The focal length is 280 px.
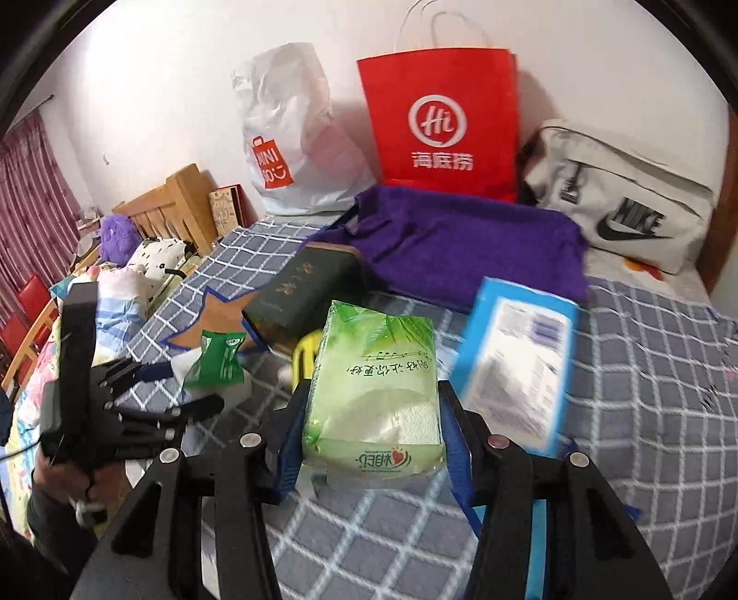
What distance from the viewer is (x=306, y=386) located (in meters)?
0.106

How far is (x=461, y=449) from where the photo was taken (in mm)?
76

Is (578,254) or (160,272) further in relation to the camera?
(160,272)

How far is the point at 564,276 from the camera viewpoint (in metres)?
0.267

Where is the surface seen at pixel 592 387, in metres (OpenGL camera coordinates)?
(0.202, -0.068, -0.201)

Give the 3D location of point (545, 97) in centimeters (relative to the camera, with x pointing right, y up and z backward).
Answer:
(28.8, 36.6, -30.7)

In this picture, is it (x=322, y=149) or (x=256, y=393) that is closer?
(x=256, y=393)

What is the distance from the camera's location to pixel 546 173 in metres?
0.332

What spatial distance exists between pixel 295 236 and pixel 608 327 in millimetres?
478

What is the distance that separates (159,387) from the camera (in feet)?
0.929

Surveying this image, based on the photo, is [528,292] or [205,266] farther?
[205,266]

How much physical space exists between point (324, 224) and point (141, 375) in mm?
376

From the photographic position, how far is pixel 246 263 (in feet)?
1.459

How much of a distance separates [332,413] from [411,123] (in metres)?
0.424

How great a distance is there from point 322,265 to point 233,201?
703mm

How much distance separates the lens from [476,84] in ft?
0.890

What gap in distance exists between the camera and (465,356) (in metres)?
0.191
